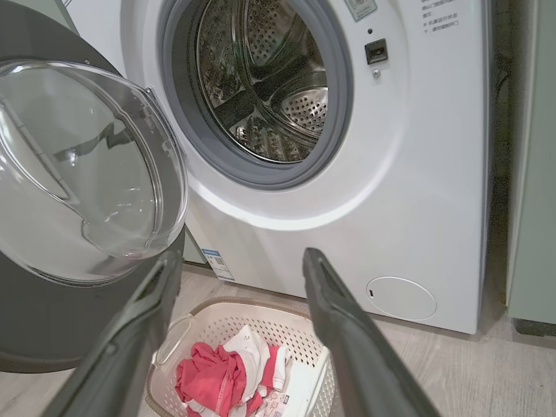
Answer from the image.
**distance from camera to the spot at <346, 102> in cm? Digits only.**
39.0

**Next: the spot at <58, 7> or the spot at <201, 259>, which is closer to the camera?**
spot at <58, 7>

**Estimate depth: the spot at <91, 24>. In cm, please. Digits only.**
47.1

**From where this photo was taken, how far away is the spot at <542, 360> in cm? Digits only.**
48.0

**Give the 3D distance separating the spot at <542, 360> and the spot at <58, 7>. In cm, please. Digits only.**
99.9

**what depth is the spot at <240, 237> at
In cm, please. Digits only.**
65.7

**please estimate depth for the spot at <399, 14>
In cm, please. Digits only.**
30.1

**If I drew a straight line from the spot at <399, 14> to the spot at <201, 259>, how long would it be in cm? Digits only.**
71.5

